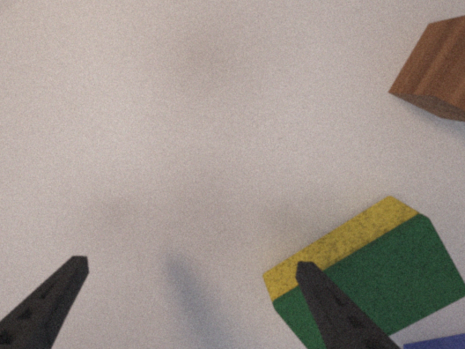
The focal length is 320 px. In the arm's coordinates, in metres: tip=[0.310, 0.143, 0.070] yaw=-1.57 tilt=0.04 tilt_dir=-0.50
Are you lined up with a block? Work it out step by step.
Block: pixel (461, 70)
Going straight down, the gripper lands at: (191, 194)
Offset right in the picture ≈ 0.107 m
Offset up in the picture ≈ 0.068 m
Picture right, in the arm's axes = (cos(yaw), sin(yaw)) = (cos(-1.57), sin(-1.57)) = (0.001, -1.000)
Picture up, in the arm's axes = (-sin(yaw), cos(yaw)) = (1.000, 0.001)
Move = offset right × picture right + offset up × picture up = 0.107 × (0.001, -1.000) + 0.068 × (1.000, 0.001) = (0.068, -0.107) m
New position = tip + move = (0.310, 0.143) + (0.068, -0.107) = (0.378, 0.036) m
Distance to move = √(0.068² + (-0.107)²) = 0.127 m
Lined up (within 0.02 m)? 0.127 ≥ 0.02, so no
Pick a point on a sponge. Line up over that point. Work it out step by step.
Sponge: pixel (372, 272)
Going straight down, the gripper lands at: (191, 194)
Offset right in the picture ≈ 0.093 m
Offset up in the picture ≈ -0.029 m
Picture right, in the arm's axes = (cos(yaw), sin(yaw)) = (cos(-1.57), sin(-1.57)) = (0.001, -1.000)
Picture up, in the arm's axes = (-sin(yaw), cos(yaw)) = (1.000, 0.001)
Move = offset right × picture right + offset up × picture up = 0.093 × (0.001, -1.000) + (-0.029) × (1.000, 0.001) = (-0.029, -0.093) m
New position = tip + move = (0.310, 0.143) + (-0.029, -0.093) = (0.281, 0.050) m
Distance to move = √((-0.029)² + (-0.093)²) = 0.097 m
Lined up before the move (within 0.02 m)? 0.097 ≥ 0.02, so no
